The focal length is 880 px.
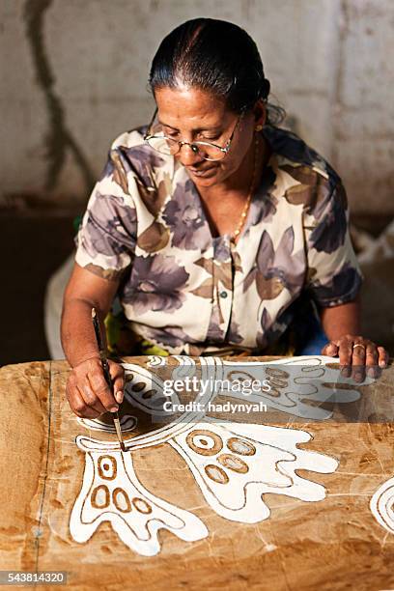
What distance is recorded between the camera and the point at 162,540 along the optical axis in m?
1.24

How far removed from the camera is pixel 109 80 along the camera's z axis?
12.2ft

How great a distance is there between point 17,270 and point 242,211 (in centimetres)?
202

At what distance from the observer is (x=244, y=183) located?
1.90 metres

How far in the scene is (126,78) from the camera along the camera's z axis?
3693 mm

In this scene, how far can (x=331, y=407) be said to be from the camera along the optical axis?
1.56m

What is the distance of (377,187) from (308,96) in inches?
21.2

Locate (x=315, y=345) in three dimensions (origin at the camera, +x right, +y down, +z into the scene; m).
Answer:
(0.28, 0.12, 2.07)

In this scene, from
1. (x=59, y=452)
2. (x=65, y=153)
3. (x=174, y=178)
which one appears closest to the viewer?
(x=59, y=452)

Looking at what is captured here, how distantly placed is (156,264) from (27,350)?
58.8 inches

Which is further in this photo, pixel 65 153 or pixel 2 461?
pixel 65 153

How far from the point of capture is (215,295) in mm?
1913

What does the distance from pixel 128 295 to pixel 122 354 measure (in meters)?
0.17

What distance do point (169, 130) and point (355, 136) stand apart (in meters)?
2.30

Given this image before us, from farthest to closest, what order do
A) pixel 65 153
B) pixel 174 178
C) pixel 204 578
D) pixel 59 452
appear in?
pixel 65 153
pixel 174 178
pixel 59 452
pixel 204 578

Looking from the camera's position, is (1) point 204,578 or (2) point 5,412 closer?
(1) point 204,578

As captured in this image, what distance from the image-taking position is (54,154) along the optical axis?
12.7 feet

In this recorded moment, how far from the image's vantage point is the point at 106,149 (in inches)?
152

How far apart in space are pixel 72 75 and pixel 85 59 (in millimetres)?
89

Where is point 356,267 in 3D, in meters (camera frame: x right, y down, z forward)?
(0.36, -0.07, 2.00)

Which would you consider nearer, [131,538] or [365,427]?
[131,538]

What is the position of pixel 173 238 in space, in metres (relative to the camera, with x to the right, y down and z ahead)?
(-0.05, -0.12, 1.89)

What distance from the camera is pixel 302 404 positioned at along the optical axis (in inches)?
61.7
